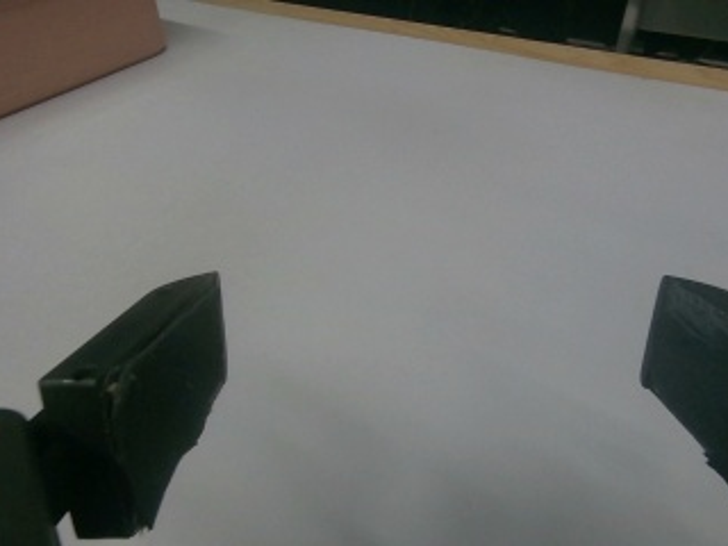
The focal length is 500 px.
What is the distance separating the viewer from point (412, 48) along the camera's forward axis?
43.7cm

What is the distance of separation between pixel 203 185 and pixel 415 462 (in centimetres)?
20.9

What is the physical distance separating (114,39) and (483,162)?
0.341 meters

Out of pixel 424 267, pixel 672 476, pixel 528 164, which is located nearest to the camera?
pixel 672 476

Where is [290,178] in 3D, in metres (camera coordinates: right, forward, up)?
(-0.044, 0.296, 0.056)

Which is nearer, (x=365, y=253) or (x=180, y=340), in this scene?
(x=180, y=340)

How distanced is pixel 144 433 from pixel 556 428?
0.472 ft

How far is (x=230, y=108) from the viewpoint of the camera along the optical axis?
373 mm

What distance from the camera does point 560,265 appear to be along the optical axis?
22.5 centimetres

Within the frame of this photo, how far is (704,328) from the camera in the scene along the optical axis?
7.5cm

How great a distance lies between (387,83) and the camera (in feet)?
1.267

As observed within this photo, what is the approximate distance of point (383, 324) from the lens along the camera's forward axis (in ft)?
0.685

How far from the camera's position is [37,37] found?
380 mm

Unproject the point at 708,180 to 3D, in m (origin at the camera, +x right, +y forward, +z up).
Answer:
(0.190, 0.263, 0.051)

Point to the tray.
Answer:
(19, 51)

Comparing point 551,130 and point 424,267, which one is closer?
point 424,267

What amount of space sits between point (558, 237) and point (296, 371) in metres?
0.140

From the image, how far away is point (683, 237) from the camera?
0.231 metres
